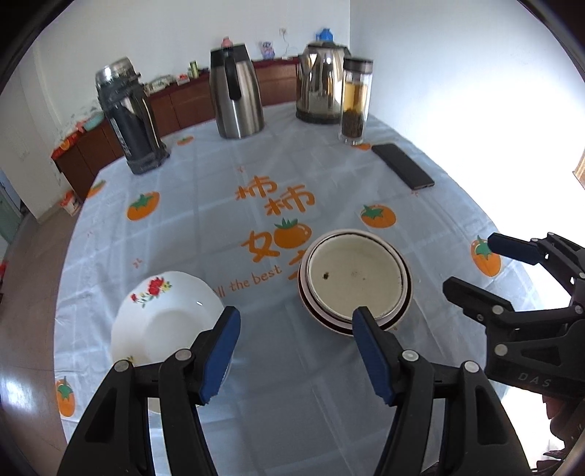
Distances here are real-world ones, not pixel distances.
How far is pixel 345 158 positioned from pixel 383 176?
93 millimetres

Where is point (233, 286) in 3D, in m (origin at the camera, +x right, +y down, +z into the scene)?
(-0.084, 0.047, 0.297)

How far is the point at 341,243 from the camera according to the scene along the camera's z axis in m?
0.258

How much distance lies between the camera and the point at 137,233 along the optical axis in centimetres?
36.4

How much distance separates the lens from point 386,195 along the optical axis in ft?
1.265

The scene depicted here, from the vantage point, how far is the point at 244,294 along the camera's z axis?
29.0 cm

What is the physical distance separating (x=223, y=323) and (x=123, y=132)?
577 mm

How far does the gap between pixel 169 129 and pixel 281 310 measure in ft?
7.527

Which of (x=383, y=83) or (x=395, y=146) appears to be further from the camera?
(x=383, y=83)

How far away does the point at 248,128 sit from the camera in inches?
20.52

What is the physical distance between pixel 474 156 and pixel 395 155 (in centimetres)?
119.1

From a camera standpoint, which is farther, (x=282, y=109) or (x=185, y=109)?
(x=185, y=109)

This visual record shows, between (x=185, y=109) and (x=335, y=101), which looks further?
(x=185, y=109)

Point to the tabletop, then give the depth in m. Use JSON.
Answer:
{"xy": [256, 366], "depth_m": 0.238}

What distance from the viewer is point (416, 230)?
0.338 m

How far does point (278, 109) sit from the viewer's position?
64.0cm

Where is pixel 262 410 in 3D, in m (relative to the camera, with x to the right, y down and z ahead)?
(-0.037, 0.180, 0.208)

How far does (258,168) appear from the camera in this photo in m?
0.442
